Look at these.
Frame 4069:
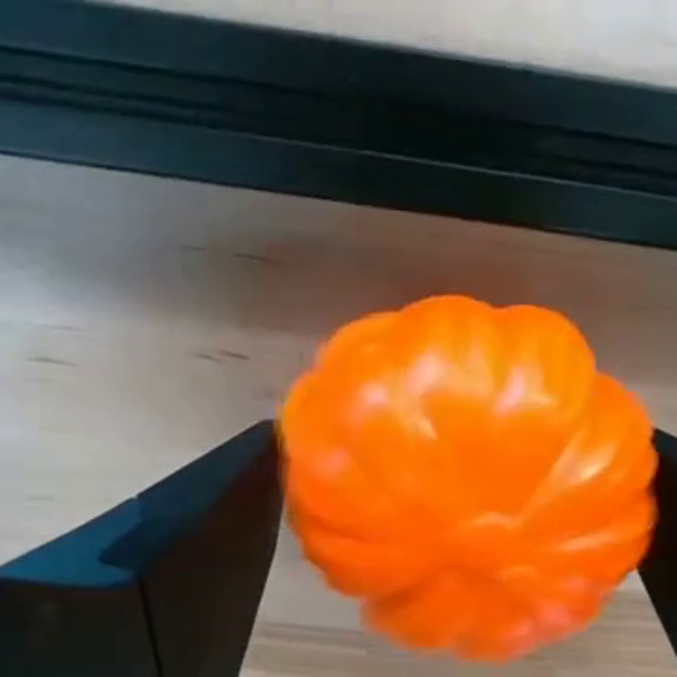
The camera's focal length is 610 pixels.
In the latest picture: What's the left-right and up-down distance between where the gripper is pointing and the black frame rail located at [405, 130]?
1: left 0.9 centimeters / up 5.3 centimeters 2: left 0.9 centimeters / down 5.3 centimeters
1
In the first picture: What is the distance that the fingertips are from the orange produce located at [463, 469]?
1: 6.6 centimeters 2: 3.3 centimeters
2
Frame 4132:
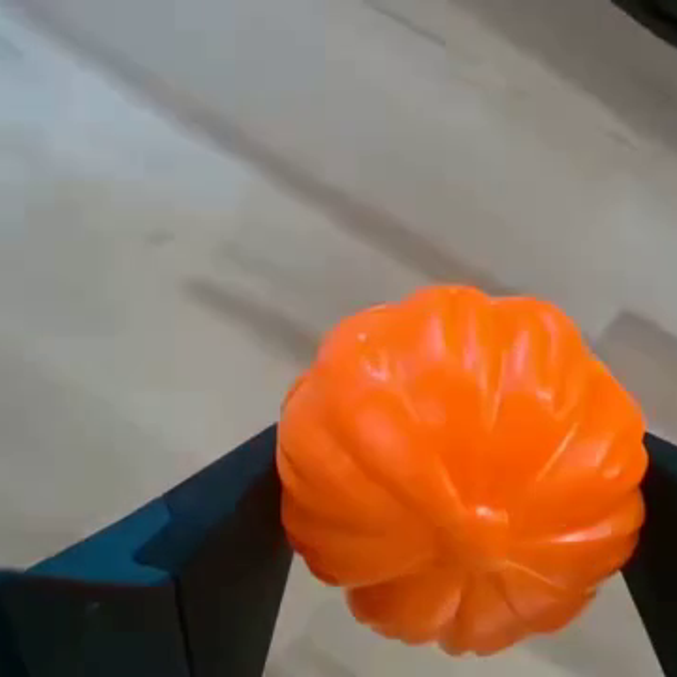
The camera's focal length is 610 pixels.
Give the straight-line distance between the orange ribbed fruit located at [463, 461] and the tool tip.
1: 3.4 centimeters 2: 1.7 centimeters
1
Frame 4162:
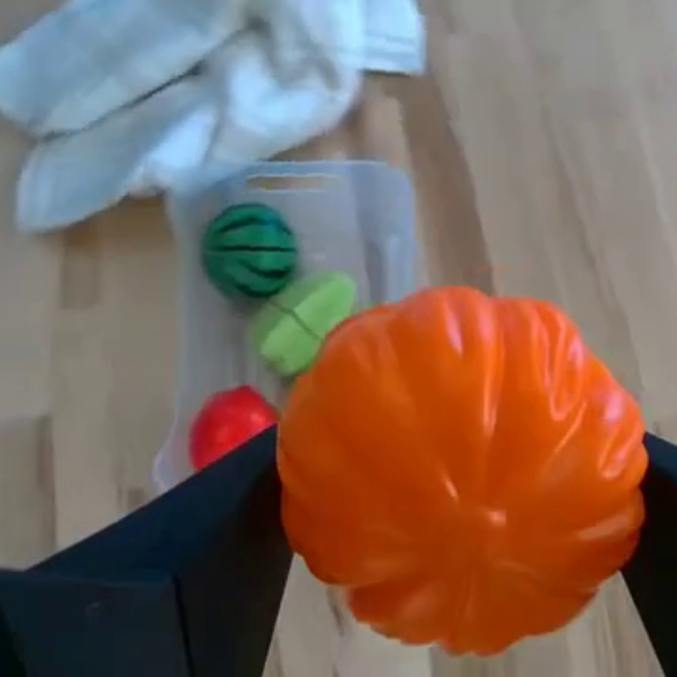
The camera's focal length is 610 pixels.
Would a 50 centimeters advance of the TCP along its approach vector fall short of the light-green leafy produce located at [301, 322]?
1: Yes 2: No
2
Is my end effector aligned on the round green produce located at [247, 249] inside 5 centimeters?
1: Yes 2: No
2
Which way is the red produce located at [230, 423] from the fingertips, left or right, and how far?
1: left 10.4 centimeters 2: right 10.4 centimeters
1
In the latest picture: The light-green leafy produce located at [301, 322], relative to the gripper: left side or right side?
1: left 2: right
1
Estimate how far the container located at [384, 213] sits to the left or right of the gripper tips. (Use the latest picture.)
left 1.9 centimeters
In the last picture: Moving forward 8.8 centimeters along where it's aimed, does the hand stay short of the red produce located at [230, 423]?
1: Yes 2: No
1
